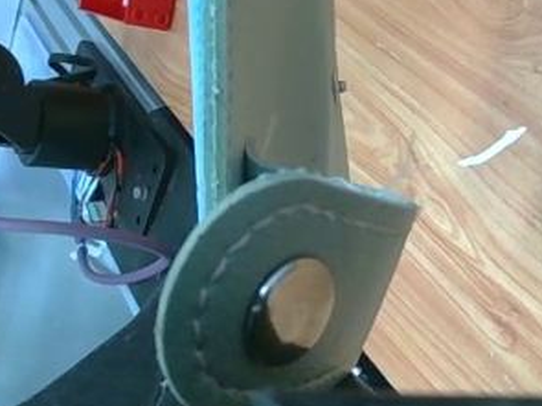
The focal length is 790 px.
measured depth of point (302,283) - 88mm
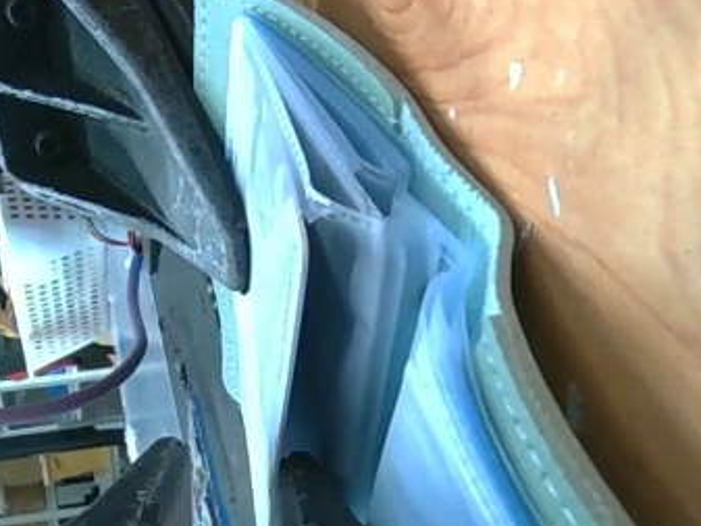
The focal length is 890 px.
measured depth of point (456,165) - 108mm
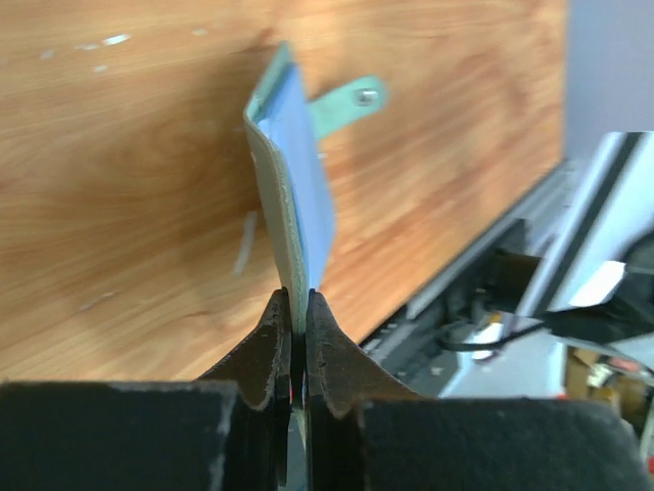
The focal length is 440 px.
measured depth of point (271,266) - 242mm
